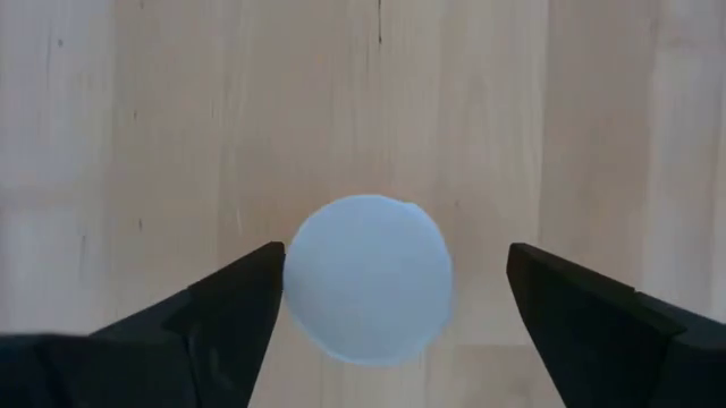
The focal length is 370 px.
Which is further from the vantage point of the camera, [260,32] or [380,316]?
[260,32]

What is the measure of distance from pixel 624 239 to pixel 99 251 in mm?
230

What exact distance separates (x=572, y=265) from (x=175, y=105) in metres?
0.158

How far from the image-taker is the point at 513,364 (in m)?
0.162

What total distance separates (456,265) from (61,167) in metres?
0.175

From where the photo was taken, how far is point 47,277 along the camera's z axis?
0.514 ft

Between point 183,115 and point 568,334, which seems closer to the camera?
point 568,334

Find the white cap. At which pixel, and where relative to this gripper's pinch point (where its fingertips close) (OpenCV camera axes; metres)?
(369, 291), offset (-0.009, 0.004, -0.015)

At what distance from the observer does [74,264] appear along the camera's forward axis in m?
0.157

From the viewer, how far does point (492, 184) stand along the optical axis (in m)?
0.160

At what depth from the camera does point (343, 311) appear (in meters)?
0.095

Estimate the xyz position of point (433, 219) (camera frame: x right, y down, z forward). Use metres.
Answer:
(0.031, 0.007, 0.160)

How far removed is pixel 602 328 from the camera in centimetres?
7.1

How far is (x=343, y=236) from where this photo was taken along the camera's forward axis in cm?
9.5

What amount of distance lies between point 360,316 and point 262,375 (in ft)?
0.299

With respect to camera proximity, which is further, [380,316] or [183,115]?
[183,115]

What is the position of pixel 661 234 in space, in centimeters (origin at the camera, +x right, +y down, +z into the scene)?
(13.3, 1.4, 16.2)

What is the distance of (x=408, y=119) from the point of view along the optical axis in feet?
0.520
